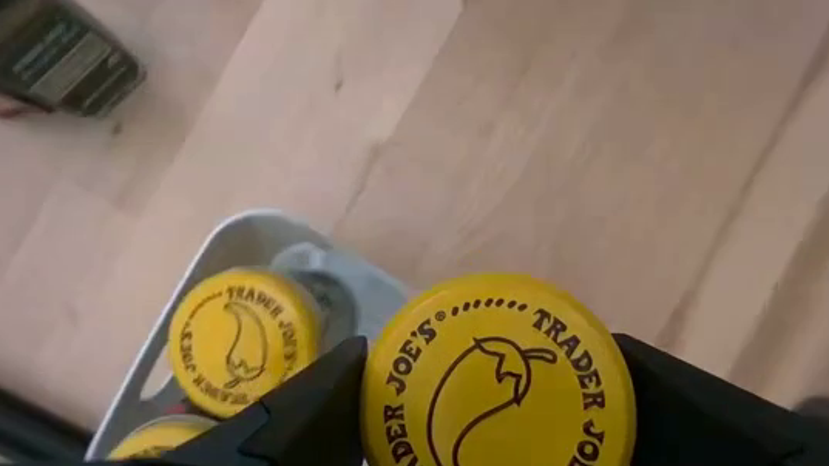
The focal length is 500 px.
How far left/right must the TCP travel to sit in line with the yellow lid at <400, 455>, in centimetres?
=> Left: 1.6 centimetres.
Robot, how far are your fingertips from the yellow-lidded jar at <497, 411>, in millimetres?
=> Approximately 28 millimetres.
